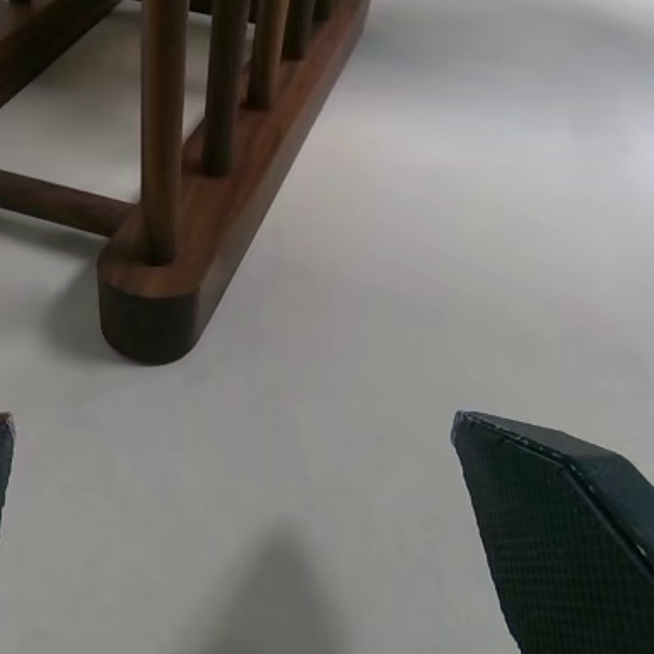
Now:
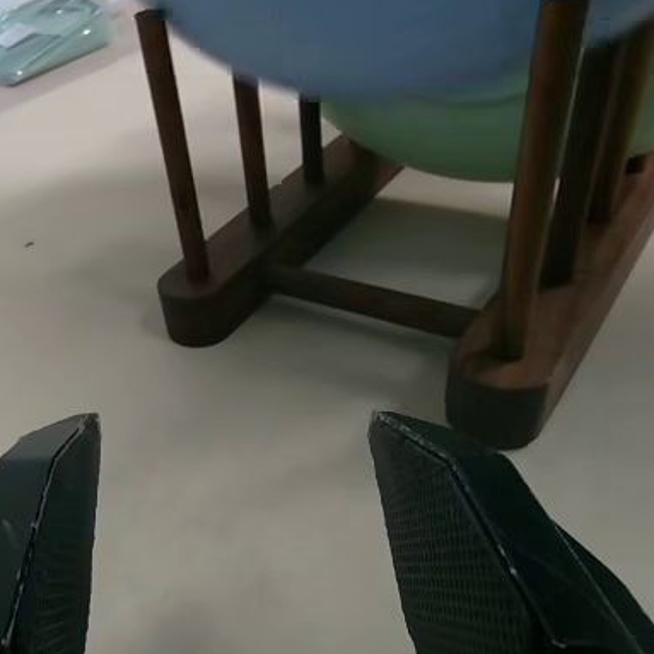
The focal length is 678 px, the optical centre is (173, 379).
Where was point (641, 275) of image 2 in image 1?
[299, 168]
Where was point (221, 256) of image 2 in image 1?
out of view
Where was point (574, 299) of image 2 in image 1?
[230, 194]
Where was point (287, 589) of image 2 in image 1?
out of view
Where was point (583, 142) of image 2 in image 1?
[231, 12]
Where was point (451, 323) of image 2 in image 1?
[107, 221]
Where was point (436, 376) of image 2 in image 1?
[93, 282]
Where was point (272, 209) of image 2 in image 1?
out of view
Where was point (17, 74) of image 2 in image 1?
out of view
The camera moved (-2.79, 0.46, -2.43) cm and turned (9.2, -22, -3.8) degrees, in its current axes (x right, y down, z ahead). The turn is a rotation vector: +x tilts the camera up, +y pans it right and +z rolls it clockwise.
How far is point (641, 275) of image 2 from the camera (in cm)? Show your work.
In image 1: (299, 168)
Lens distortion: too large to triangulate
Depth by eye ≈ 20.8 cm
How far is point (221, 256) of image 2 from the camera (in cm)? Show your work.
In image 1: out of view, so can't triangulate
Depth by eye ≈ 22.4 cm
